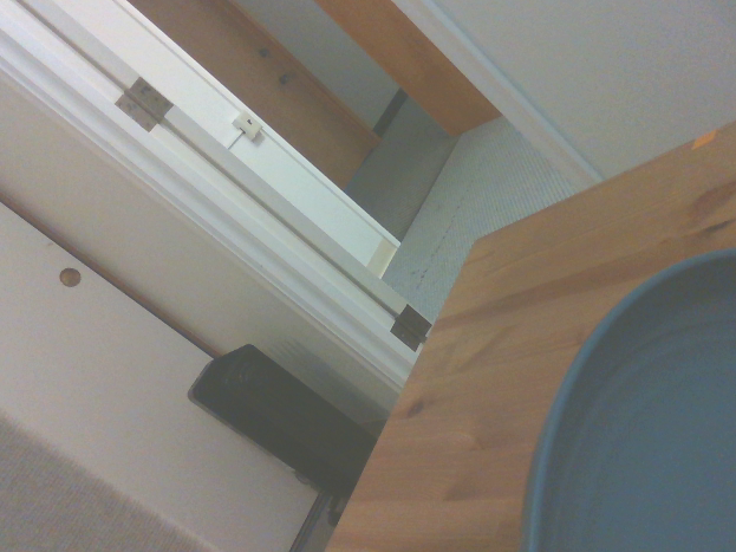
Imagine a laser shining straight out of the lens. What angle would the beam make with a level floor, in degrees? 17 degrees
